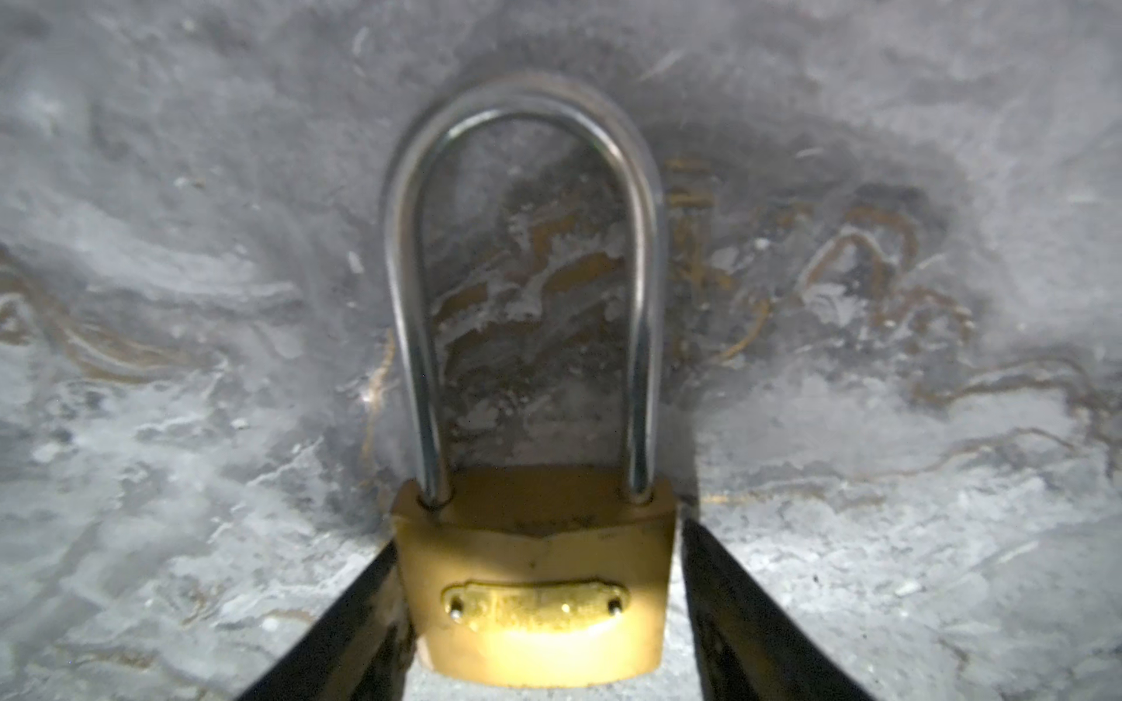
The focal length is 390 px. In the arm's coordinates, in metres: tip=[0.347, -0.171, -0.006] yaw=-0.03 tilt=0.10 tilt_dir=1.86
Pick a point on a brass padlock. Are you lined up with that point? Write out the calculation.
Brass padlock: at (535, 551)
Where the gripper would land: (548, 554)
Error right in the picture ≈ -0.003 m
Error up in the picture ≈ 0.019 m
Picture right, in the arm's axes = (cos(yaw), sin(yaw)) = (cos(-0.03), sin(-0.03)) = (1.000, -0.030)
Picture up, in the arm's axes = (-sin(yaw), cos(yaw)) = (0.030, 1.000)
Move = error right × picture right + error up × picture up = -0.003 × (1.000, -0.030) + 0.019 × (0.030, 1.000) = (-0.002, 0.019) m
Target = tip + move = (0.347, -0.171) + (-0.002, 0.019) = (0.345, -0.152) m
Distance to move = √((-0.002)² + 0.019²) = 0.019 m
Lined up (within 0.02 m)? 0.019 < 0.02, so yes
